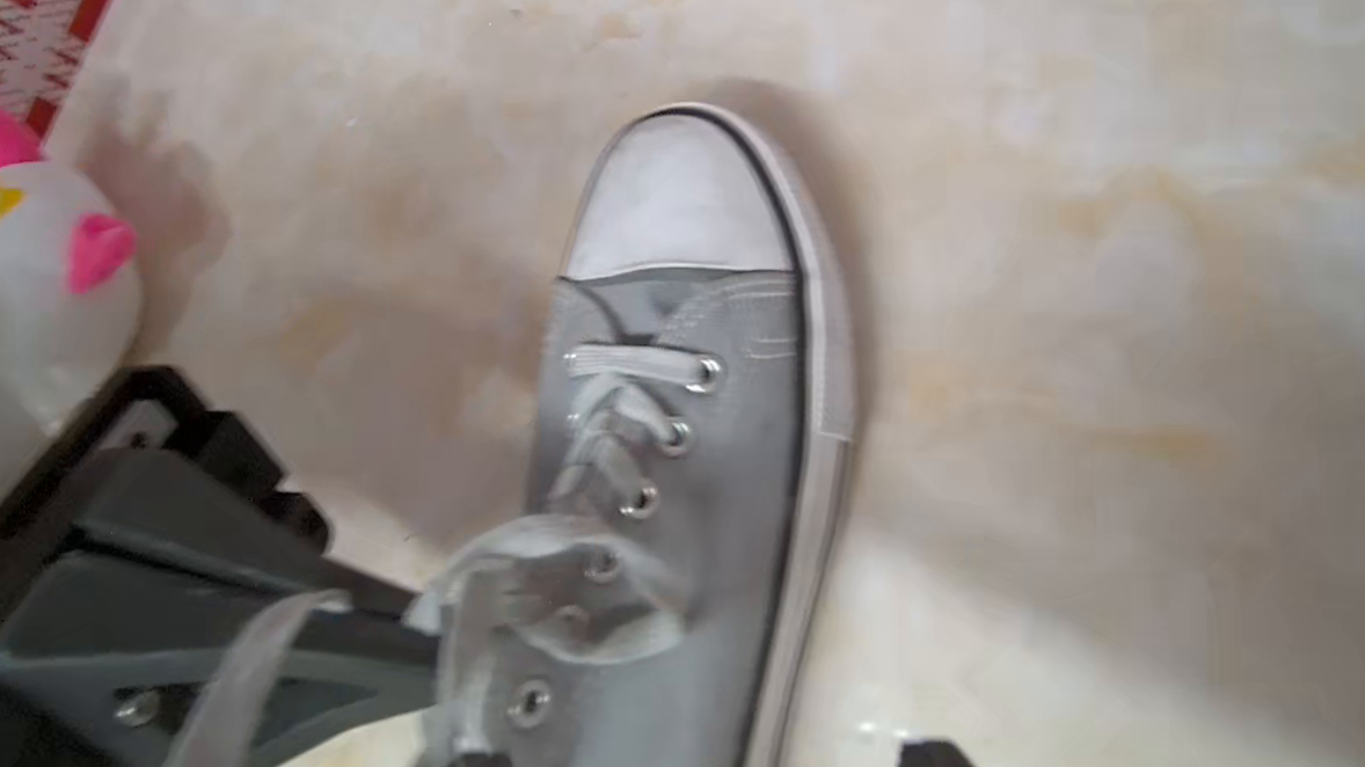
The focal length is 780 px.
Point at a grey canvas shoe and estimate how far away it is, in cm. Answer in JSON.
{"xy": [621, 615], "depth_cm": 17.8}
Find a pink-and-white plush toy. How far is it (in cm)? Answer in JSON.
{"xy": [27, 210], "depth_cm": 35.6}
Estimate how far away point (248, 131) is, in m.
0.408
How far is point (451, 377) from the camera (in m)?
0.291
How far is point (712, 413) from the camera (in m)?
0.194
